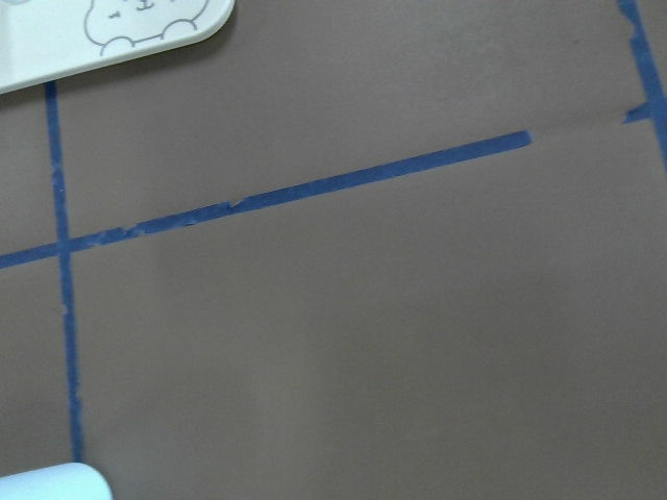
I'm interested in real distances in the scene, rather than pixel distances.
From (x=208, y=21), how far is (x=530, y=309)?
29.1cm

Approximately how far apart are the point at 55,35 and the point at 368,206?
283 mm

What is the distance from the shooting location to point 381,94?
1.037 feet

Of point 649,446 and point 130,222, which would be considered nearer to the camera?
point 649,446

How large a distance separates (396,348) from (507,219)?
4.05 inches

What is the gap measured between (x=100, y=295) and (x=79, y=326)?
0.087 ft

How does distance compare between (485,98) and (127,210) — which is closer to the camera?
(485,98)

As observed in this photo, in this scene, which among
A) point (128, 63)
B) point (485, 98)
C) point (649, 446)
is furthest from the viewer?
point (128, 63)

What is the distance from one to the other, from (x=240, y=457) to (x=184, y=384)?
59 mm

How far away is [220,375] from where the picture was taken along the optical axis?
1.027 ft

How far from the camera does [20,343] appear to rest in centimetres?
34.5

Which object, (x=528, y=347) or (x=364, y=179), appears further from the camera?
(x=364, y=179)

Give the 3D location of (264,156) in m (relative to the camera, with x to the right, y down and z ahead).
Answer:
(-0.048, -0.062, 0.327)

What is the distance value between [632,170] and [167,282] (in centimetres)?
30.0

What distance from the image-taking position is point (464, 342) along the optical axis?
28.6 centimetres

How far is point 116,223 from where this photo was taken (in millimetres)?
342

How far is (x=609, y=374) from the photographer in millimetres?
269

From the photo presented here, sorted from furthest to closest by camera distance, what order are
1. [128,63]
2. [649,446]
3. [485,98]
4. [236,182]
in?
1. [128,63]
2. [236,182]
3. [485,98]
4. [649,446]

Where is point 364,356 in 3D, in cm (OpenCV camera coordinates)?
(1.8, 6.7, 29.7)

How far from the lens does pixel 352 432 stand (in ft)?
0.959

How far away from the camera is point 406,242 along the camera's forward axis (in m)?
0.301

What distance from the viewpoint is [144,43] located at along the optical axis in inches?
13.92

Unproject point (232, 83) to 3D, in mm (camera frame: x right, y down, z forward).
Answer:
(-72, -116, 339)
